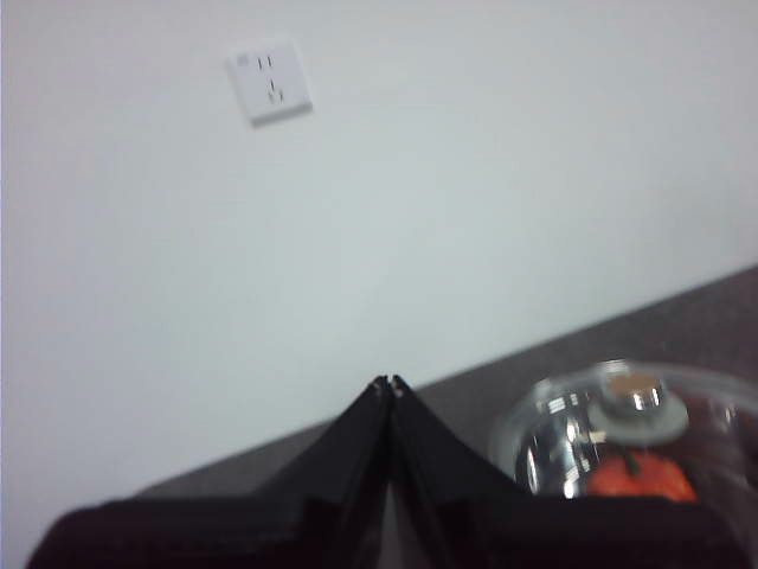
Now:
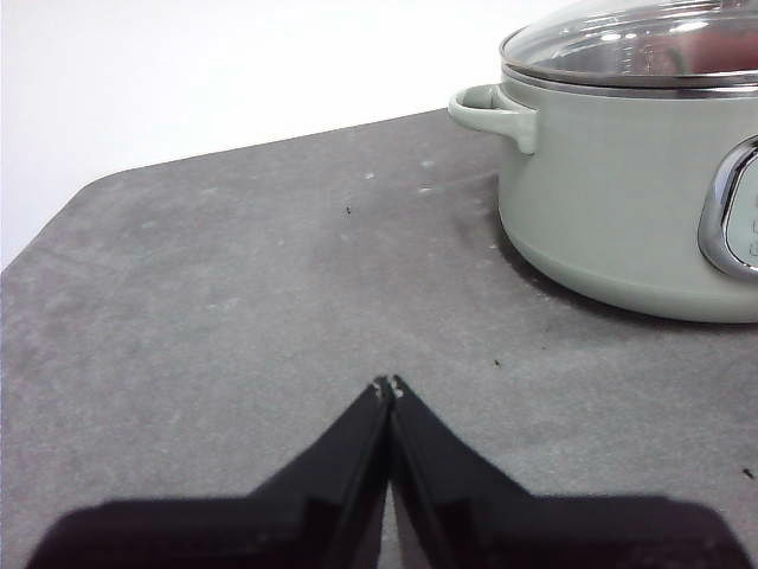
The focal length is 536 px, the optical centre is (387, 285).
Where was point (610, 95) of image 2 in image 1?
hidden
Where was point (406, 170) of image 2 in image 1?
hidden
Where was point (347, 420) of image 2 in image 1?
on the gripper
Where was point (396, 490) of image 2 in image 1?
on the gripper
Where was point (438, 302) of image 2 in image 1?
out of view
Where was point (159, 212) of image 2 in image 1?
hidden
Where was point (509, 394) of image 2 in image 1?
out of view
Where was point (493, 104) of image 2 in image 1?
hidden
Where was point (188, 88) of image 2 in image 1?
[213, 412]
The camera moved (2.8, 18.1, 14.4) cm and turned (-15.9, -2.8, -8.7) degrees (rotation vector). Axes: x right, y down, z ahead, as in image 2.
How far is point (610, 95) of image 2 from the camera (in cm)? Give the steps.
Match in image 1: hidden, so can't triangulate
Estimated depth: about 26.0 cm
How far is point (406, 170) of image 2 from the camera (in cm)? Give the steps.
Match in image 1: hidden, so can't triangulate
Estimated depth: about 59.3 cm
